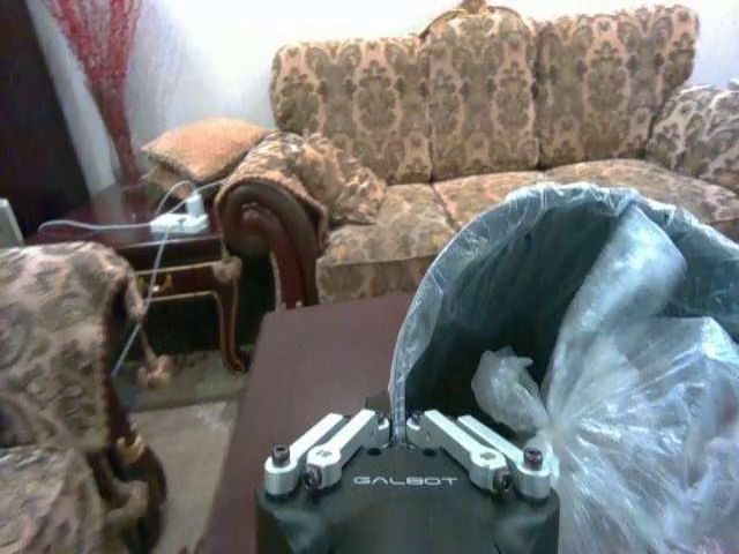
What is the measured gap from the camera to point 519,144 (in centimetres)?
183.7

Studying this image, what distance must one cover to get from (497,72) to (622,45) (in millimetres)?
598

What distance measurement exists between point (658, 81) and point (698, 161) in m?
0.394

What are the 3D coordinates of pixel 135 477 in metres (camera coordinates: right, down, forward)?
(-0.649, 0.400, 1.008)

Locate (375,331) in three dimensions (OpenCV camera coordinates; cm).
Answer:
(0.2, 8.7, 85.7)

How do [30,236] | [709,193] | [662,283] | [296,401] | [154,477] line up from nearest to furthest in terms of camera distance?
1. [662,283]
2. [296,401]
3. [154,477]
4. [709,193]
5. [30,236]

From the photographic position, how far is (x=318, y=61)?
5.697 feet

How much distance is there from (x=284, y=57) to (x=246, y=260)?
77.4cm

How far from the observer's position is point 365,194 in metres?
1.532

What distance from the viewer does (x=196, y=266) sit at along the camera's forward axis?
1.445 metres

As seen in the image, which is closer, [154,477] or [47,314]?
[47,314]

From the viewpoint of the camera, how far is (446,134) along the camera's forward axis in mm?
1825

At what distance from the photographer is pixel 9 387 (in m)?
0.788

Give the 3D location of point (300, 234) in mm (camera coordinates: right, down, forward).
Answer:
(-267, -125, 1351)

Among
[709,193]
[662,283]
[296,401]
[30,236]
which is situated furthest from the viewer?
[30,236]

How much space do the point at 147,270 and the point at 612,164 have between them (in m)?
2.062

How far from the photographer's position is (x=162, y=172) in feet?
5.649

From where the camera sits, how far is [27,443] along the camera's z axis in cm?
78.8

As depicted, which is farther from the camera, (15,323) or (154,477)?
(154,477)

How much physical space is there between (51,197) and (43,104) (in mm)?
350

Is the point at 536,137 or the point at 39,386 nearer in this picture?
the point at 39,386

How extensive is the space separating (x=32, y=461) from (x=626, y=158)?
7.718 ft

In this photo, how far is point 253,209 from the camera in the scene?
130.7 cm
